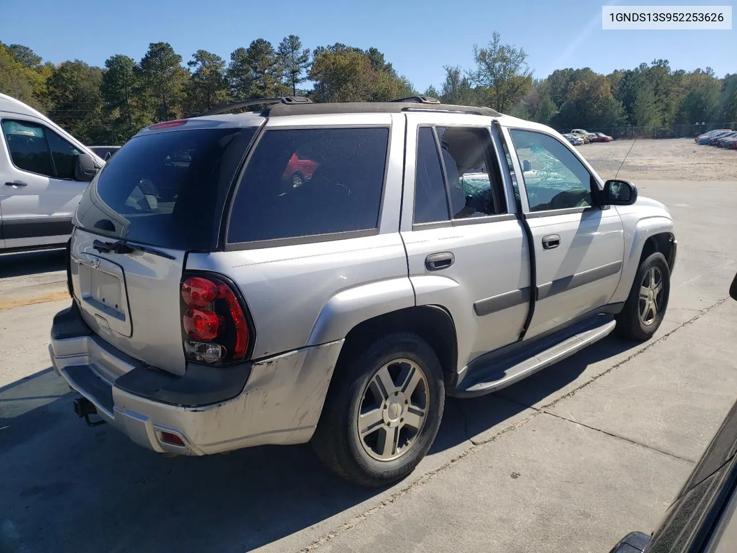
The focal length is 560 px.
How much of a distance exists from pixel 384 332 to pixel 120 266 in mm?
1324

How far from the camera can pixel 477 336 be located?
3340mm

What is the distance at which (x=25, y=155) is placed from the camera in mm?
7762

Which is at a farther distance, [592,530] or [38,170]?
[38,170]

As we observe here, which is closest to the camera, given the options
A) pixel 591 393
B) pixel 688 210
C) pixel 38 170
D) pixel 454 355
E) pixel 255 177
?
pixel 255 177

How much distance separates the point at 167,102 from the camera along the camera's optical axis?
66.3 meters

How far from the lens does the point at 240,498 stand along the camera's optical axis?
2.96 meters

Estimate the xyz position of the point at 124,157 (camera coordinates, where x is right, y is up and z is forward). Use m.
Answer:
(-1.43, 0.70, 3.30)

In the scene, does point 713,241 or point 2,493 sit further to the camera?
point 713,241

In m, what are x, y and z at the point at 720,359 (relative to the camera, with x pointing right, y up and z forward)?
(3.00, -0.70, 4.80)

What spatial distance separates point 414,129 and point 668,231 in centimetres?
313

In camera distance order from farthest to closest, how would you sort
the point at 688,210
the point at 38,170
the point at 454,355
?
the point at 688,210 → the point at 38,170 → the point at 454,355

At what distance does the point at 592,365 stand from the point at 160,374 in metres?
3.56

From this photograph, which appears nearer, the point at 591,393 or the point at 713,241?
the point at 591,393

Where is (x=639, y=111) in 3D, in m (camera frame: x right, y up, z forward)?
(27.10, 16.50, 56.31)

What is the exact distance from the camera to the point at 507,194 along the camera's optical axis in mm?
3617

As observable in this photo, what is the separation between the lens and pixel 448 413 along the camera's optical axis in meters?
3.89

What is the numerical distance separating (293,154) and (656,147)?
63065 mm

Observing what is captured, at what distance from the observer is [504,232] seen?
346 centimetres

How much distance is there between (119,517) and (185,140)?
1895 millimetres

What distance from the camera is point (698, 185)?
2234 centimetres

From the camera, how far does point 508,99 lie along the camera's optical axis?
5000 centimetres

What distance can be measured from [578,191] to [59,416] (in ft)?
13.2
